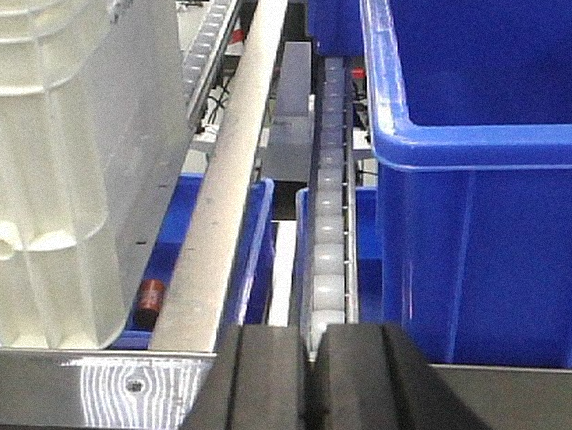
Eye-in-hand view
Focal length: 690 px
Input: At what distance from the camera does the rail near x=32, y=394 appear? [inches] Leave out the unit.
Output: 15.0
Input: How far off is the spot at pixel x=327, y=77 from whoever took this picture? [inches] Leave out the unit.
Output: 30.3
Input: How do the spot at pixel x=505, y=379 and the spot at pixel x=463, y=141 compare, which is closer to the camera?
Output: spot at pixel x=463, y=141
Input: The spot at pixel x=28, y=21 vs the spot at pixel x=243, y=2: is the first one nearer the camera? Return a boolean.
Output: true
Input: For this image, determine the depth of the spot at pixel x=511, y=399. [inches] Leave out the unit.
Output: 14.5
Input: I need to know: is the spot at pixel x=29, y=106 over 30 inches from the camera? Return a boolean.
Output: false
